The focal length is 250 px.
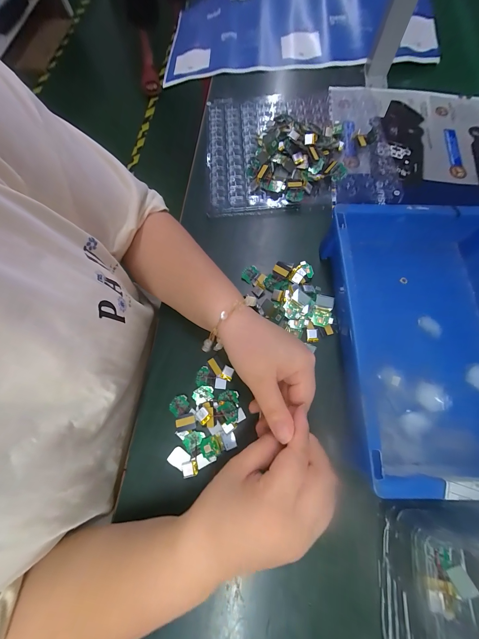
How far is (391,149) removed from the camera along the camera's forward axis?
42.5cm

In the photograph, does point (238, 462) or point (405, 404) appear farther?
point (405, 404)

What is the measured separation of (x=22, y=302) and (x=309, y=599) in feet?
1.18

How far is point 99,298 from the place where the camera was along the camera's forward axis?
21.2 cm

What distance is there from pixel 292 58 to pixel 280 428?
0.70 metres

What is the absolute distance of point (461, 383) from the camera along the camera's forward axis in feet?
0.95

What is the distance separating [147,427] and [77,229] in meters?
0.23

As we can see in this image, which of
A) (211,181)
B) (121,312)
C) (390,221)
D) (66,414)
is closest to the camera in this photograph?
(66,414)

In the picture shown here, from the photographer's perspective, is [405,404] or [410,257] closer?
[405,404]

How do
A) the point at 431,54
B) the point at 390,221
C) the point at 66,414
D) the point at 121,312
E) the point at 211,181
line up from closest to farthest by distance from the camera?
the point at 66,414
the point at 121,312
the point at 390,221
the point at 211,181
the point at 431,54

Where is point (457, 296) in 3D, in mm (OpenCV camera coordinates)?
(285, -30, 328)

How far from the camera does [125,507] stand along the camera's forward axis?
27.8 cm

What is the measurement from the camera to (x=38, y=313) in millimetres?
165

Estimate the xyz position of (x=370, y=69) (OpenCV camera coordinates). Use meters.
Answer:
(0.260, -0.497, 0.500)

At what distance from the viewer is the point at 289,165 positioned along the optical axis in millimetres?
387

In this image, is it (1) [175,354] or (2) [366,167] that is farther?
(2) [366,167]

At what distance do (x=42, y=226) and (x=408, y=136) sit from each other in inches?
22.26

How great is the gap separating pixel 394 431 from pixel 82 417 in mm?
305

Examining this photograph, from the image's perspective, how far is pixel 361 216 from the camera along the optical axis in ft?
1.00

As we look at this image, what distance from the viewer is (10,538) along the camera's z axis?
6.22 inches

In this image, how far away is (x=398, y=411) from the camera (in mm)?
276

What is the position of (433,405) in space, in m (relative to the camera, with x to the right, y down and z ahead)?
(0.216, 0.095, 0.279)

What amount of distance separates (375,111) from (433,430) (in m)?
0.52
